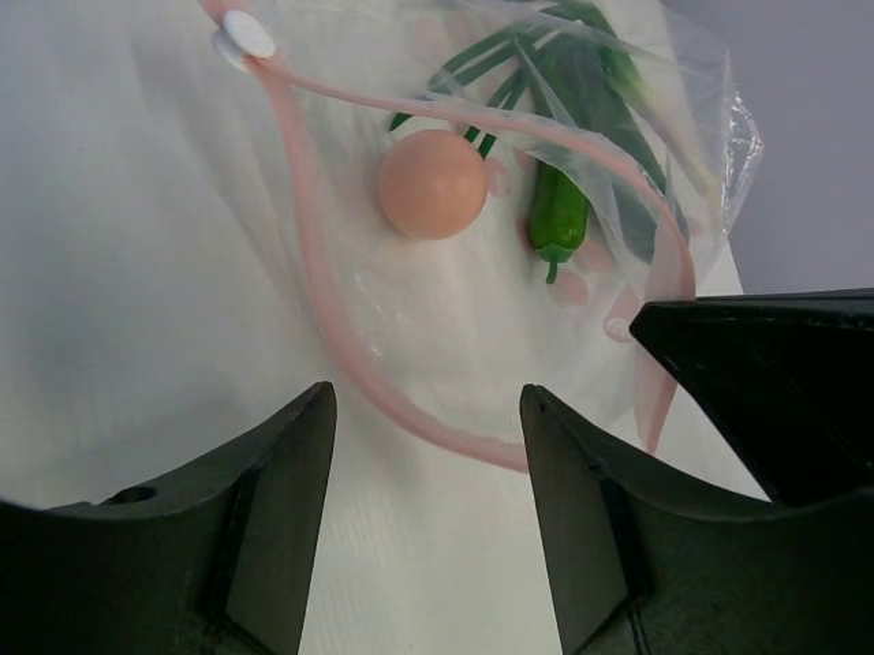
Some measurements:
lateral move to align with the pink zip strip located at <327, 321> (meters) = 0.044 left
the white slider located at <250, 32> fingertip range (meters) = 0.121
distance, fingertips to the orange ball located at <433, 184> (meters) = 0.110
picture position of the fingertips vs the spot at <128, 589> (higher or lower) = higher
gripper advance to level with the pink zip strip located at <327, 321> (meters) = 0.061
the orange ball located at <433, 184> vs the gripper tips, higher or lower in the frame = higher
